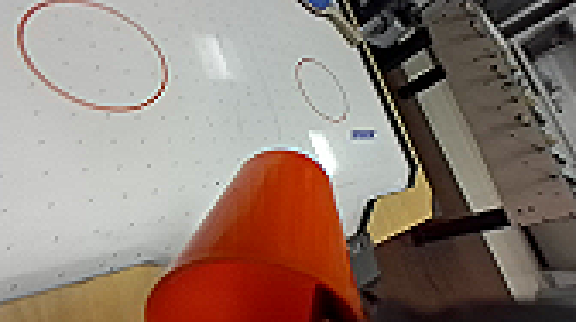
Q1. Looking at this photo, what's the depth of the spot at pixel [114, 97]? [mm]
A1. about 299 mm

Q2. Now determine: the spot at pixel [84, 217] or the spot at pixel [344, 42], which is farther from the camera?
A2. the spot at pixel [344, 42]

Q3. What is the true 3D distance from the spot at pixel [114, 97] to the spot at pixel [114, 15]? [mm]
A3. about 98 mm

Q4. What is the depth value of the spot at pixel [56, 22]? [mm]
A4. about 281 mm

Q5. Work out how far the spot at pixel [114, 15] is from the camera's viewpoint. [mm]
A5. about 327 mm

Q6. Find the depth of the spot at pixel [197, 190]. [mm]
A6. about 314 mm

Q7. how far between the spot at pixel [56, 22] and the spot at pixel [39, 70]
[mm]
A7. about 56 mm

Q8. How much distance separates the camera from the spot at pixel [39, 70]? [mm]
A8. about 257 mm

